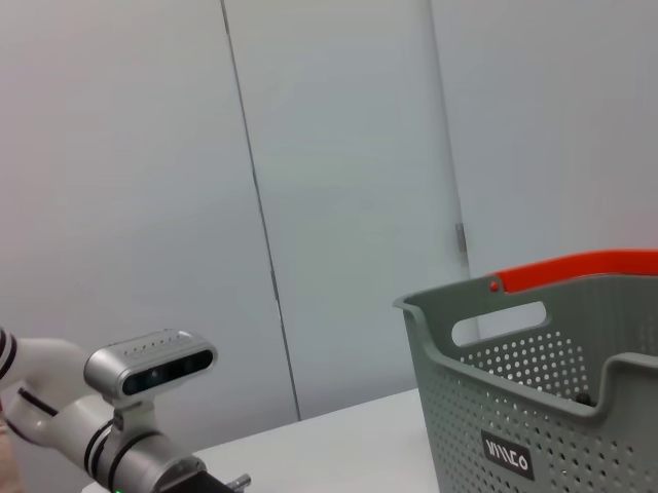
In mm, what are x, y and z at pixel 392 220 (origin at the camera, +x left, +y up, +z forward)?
(-89, 44, 972)

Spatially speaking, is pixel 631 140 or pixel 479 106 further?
pixel 479 106

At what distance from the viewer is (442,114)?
0.968 m

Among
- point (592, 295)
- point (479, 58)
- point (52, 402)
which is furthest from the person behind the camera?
point (479, 58)

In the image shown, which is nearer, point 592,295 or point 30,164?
point 592,295

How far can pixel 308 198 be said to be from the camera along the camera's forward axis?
0.954 meters

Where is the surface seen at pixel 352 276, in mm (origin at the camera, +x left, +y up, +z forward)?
(-26, -44, 972)

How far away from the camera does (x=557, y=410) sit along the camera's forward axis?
36.9 cm

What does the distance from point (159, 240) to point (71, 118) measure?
0.212m

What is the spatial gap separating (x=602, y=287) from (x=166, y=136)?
62.6 cm

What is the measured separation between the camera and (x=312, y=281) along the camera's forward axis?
0.965 meters

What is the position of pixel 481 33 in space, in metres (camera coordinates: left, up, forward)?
(-0.202, 0.299, 0.869)

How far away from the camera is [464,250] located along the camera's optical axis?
3.195ft

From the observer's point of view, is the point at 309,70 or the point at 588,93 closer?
the point at 588,93

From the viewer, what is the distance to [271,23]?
0.930 m

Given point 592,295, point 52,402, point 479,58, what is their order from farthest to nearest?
1. point 479,58
2. point 592,295
3. point 52,402

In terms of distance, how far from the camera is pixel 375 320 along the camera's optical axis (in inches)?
38.62

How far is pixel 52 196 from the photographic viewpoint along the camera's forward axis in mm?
904

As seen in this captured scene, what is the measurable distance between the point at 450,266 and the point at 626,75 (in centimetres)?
40.0

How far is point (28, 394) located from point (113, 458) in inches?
4.18

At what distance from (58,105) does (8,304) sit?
0.296m

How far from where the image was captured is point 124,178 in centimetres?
91.6

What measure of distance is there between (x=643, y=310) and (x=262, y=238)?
0.535m
